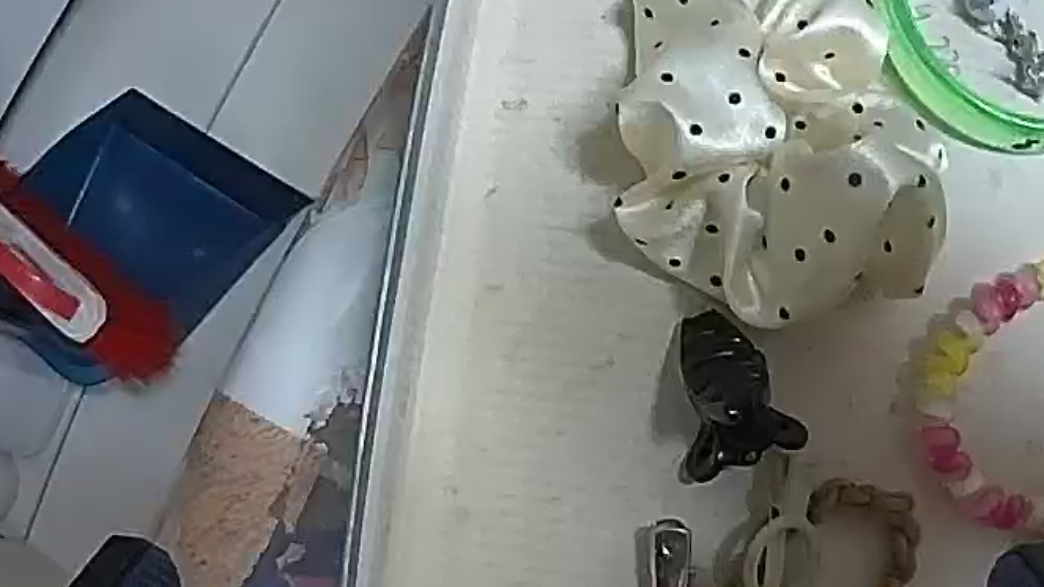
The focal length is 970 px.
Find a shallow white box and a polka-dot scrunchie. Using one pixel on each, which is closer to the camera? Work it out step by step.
Shallow white box: at (447, 296), depth ~ 22.5 cm
Polka-dot scrunchie: at (769, 123), depth ~ 19.4 cm
Depths: 19.4 < 22.5
Answer: polka-dot scrunchie
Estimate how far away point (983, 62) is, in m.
0.235
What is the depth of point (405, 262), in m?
0.199
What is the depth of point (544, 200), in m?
0.230
